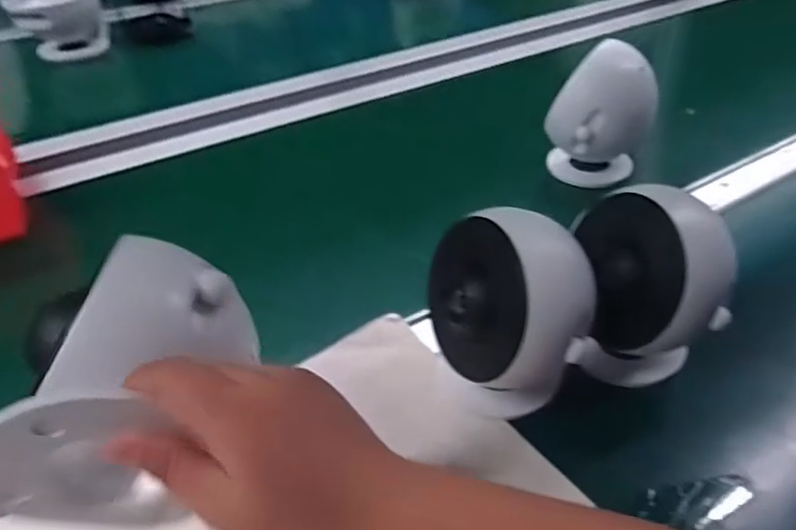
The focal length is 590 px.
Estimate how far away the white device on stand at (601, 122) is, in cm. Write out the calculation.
Edge pixels: (632, 45), (571, 185)
Actual size ≈ 15.9 cm
Size in the image = √((632 − 571)² + (185 − 45)²) = 153 px
Depth = focal length × actual size / size in the image = 590 × 15.9 / 153 = 61.3 cm
